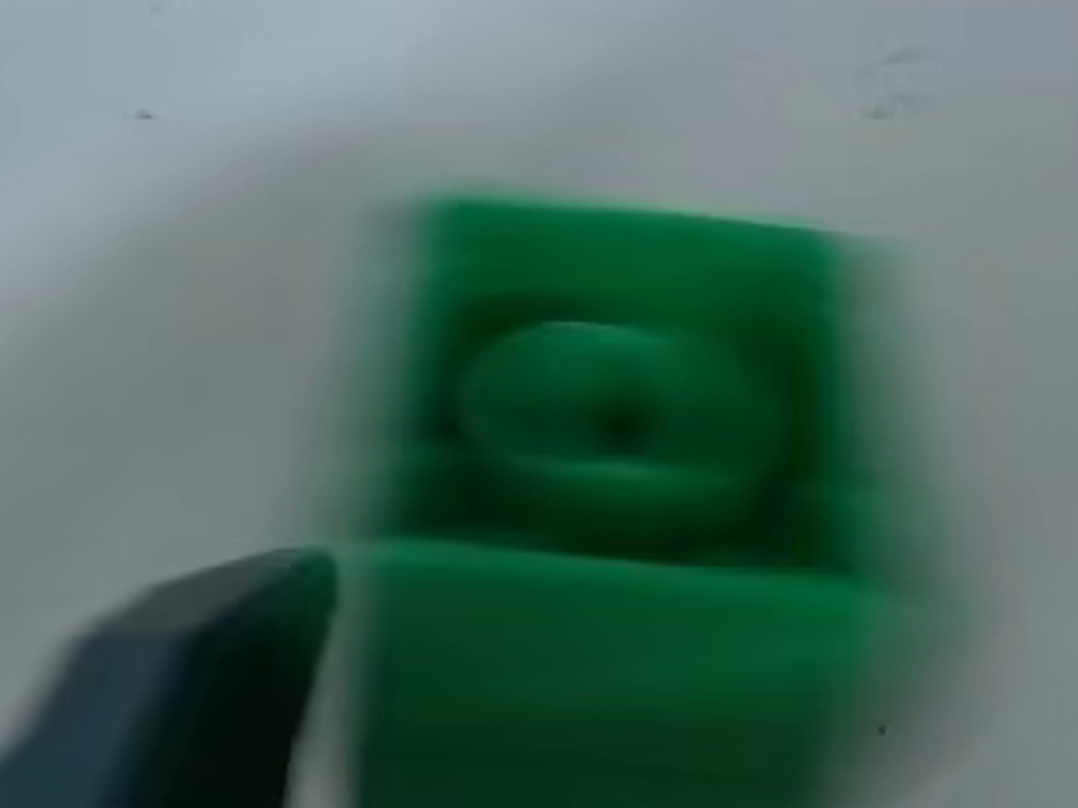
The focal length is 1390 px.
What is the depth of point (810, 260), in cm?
10.7
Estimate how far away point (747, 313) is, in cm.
10.7
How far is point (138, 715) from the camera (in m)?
0.069
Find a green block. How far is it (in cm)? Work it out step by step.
Position in the image: (631, 606)
Endpoints: (374, 536), (880, 575)
Span in pixels = √((880 - 374)² + (575 - 536)²) = 508 px
Actual span ≈ 3.3 cm
Depth = focal length · actual span / span in pixels = 1390 · 3.3 / 508 = 9.0 cm
